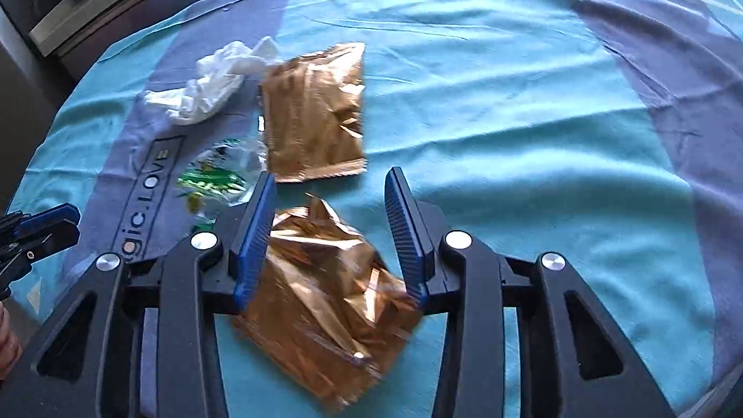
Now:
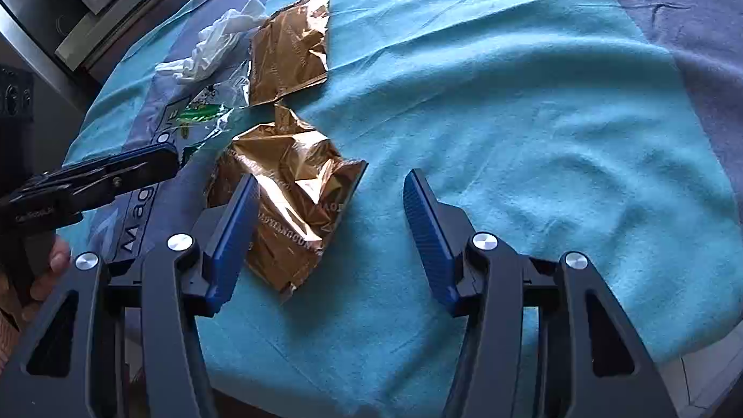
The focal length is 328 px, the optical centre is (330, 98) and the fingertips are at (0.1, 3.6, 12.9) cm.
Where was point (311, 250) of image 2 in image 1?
[361, 367]
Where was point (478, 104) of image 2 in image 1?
[528, 226]
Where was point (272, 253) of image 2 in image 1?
[313, 361]
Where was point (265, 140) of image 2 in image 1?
[304, 243]
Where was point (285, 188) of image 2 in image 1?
[330, 301]
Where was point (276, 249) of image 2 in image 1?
[317, 358]
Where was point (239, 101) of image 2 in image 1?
[251, 166]
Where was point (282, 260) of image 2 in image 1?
[325, 371]
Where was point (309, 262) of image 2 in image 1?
[360, 379]
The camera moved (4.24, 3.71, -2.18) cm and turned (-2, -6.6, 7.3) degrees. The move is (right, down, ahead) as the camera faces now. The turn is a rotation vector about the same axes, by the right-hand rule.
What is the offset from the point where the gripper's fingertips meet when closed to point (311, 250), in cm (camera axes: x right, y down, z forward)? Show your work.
Match in image 1: (361, 367)
Lens distortion: too large to triangulate
Depth by eye ≈ 11.3 cm
Right of the camera ≈ -0.7 cm
Down from the camera ≈ 5.6 cm
Offset = (right, down, depth) − fingertips = (-0.7, 5.6, 11.3) − (0.1, 3.6, 12.9) = (-0.8, 2.0, -1.6) cm
Between the fingers? maybe
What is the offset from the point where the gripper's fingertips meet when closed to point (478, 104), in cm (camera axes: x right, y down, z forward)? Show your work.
Match in image 1: (528, 226)
Lens distortion: too large to triangulate
Depth by eye ≈ 13.0 cm
Right of the camera ≈ 6.3 cm
Down from the camera ≈ 0.3 cm
Offset = (right, down, depth) − fingertips = (6.3, 0.3, 13.0) − (0.1, 3.6, 12.9) = (6.2, -3.3, 0.1) cm
Between the fingers? no
